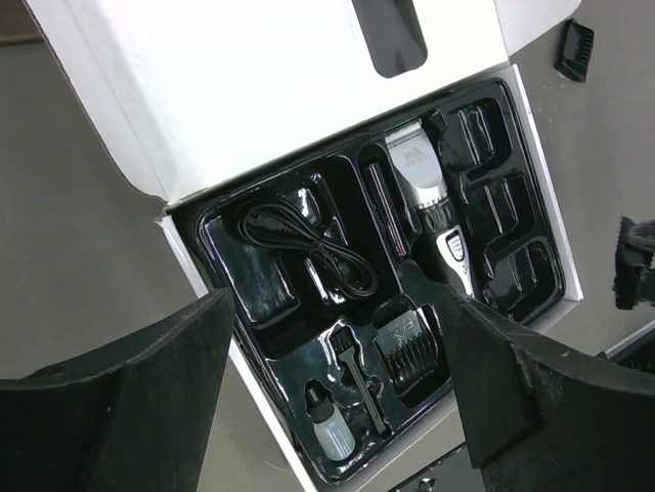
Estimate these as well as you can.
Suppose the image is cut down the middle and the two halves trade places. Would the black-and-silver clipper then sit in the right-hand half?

No.

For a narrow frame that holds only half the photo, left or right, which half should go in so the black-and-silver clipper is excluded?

Left.

